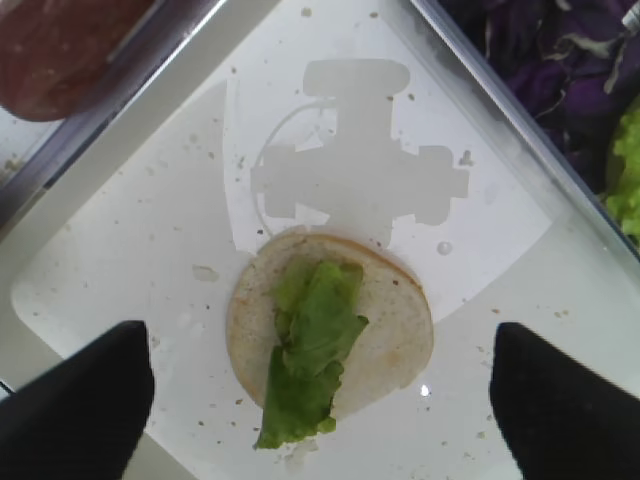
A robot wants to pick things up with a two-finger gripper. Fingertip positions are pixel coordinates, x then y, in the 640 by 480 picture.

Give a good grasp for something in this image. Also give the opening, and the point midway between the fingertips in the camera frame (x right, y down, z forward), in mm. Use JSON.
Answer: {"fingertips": [[219, 378], [382, 421]], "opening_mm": 75, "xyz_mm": [-10, 78, 218]}

